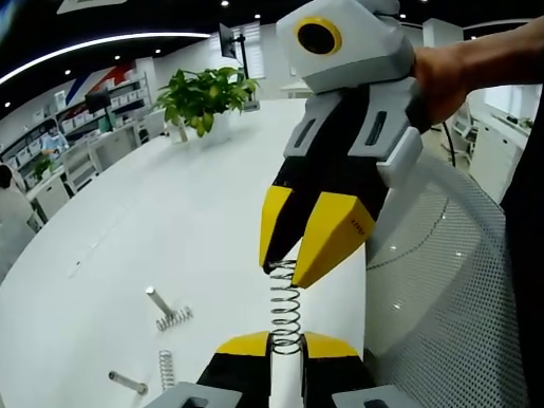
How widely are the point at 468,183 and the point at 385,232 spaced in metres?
0.16

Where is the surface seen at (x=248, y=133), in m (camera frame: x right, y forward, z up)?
(-0.102, 0.925, 0.302)

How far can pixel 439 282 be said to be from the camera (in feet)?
0.60

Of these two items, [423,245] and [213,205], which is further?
[213,205]

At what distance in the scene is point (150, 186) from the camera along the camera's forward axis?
62.1 centimetres

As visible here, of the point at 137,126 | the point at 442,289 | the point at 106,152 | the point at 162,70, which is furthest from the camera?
the point at 162,70

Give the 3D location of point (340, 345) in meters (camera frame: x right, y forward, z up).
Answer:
(0.029, 0.079, -0.060)

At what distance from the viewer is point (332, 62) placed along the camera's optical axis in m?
0.12

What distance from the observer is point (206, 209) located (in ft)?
1.50

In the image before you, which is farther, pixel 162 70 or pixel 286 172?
pixel 162 70

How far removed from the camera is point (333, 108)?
0.14 metres

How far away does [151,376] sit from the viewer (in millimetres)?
178

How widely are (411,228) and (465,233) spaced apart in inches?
3.52

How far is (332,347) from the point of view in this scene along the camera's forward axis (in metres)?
0.08

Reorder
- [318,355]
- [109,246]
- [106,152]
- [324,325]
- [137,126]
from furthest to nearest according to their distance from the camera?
[106,152] > [137,126] > [109,246] > [324,325] > [318,355]

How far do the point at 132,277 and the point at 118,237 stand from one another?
160mm

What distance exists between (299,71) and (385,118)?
0.07 m

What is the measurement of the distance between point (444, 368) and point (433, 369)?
0.040ft

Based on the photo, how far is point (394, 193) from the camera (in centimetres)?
30.3

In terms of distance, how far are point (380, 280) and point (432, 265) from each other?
3.27 inches

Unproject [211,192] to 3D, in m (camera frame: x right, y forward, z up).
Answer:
(-0.142, 0.517, 0.028)

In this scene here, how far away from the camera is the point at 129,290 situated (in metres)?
0.30

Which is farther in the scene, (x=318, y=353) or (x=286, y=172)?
(x=286, y=172)
